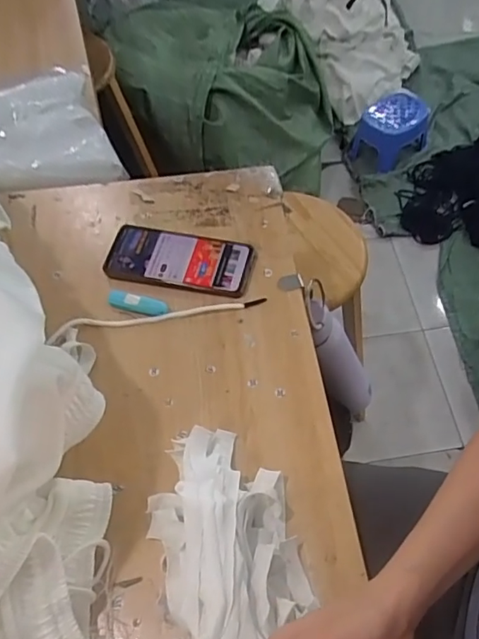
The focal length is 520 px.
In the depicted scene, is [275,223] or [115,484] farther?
[275,223]

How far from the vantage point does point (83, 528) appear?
448 mm

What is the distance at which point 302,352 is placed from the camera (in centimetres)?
57.2

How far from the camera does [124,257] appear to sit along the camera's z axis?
655 millimetres

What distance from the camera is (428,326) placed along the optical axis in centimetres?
149.9

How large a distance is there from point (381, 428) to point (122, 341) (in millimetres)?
948

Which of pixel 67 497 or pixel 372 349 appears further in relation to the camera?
pixel 372 349

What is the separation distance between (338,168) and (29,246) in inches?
56.00

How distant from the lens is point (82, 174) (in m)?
0.774

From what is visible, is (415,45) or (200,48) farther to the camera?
(415,45)

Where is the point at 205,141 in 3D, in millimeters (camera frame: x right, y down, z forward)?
(-73, -448, 1535)

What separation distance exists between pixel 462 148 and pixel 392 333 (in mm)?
809

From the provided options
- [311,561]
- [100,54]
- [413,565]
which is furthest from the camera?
[100,54]

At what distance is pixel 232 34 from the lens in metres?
1.713

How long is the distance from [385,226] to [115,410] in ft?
4.606

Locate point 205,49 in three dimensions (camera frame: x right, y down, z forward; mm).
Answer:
(-74, -709, 1644)

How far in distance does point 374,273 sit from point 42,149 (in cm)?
108.1

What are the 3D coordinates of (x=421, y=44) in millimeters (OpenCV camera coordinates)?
(728, -1032, 2209)

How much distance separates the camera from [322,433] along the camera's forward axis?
0.500 meters

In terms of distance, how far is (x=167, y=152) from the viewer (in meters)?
1.492

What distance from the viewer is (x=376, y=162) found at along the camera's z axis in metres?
1.853

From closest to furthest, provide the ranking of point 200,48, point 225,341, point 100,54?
point 225,341, point 100,54, point 200,48

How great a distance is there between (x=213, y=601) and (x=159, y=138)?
1.288m
